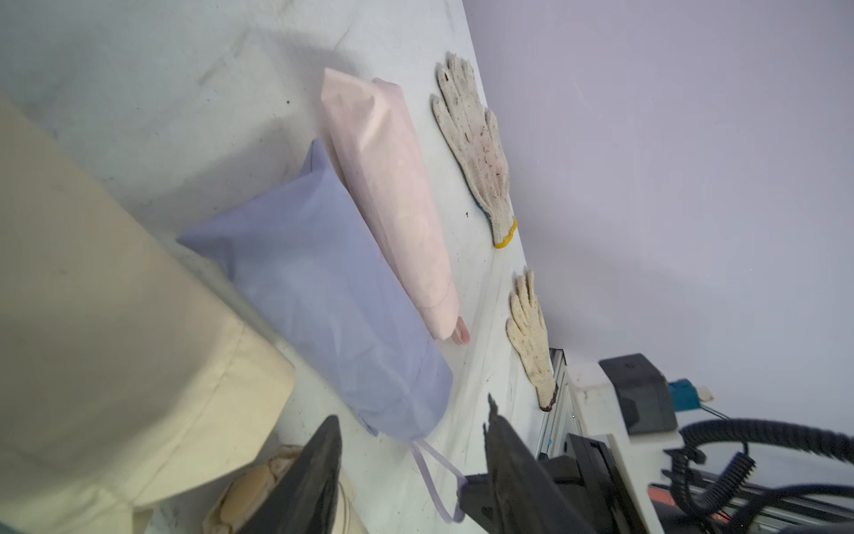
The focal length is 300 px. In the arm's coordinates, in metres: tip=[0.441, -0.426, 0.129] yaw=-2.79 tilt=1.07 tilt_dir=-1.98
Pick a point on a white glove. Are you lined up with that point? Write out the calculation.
White glove: at (467, 123)
Where the gripper would land if lowered vertically: (266, 395)
Gap right in the image ≈ 0.200 m
Gap up in the image ≈ 0.258 m
Image right, in the arm's axes = (cos(yaw), sin(yaw)) = (cos(-2.79), sin(-2.79)) = (-0.939, -0.344)
Image up, in the arm's axes = (-sin(yaw), cos(yaw)) = (0.344, -0.939)
Move = gap right × image right + gap up × image up = 0.200 × (-0.939, -0.344) + 0.258 × (0.344, -0.939) = (-0.099, -0.311) m
Target = tip + move = (0.441, -0.426) + (-0.099, -0.311) = (0.342, -0.737) m
Distance to move = √((-0.099)² + (-0.311)²) = 0.326 m
Lined up (within 0.02 m)? 0.326 ≥ 0.02, so no
